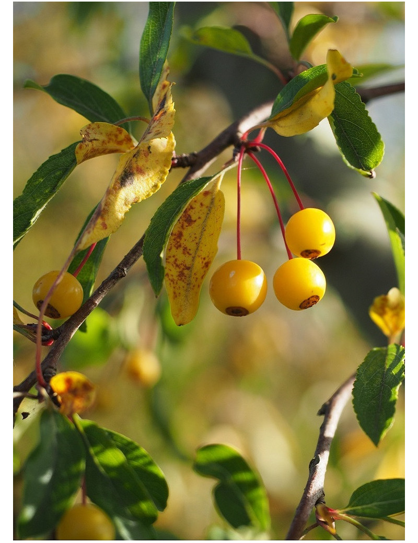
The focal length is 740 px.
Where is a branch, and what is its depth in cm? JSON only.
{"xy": [320, 459], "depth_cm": 13.7}
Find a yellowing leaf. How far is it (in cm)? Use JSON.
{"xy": [135, 174], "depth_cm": 13.2}
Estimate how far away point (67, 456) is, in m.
0.126
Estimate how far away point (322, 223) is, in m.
0.140
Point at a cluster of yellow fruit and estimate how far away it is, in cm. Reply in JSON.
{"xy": [290, 275], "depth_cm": 13.9}
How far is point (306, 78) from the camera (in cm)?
13.1
